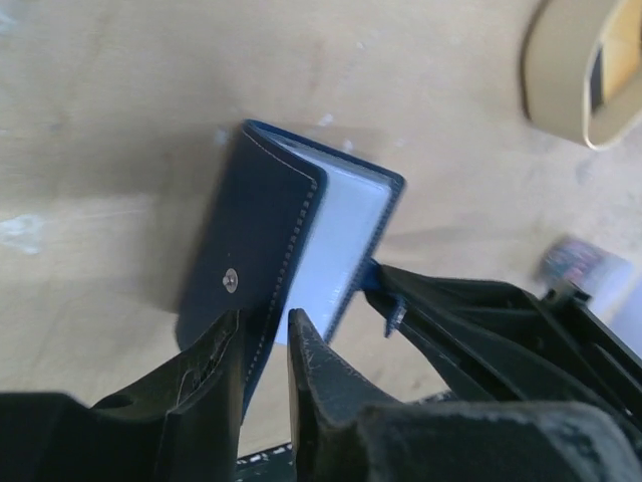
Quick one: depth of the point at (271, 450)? about 12.8 in
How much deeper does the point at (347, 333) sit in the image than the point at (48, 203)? about 6.0 in
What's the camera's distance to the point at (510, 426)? about 1.3 in
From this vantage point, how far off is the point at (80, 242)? about 6.6 in
